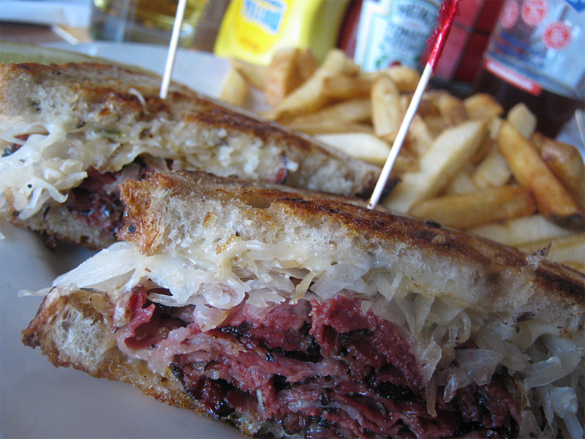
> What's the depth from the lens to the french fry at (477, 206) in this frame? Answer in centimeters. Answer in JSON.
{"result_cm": 29.5}
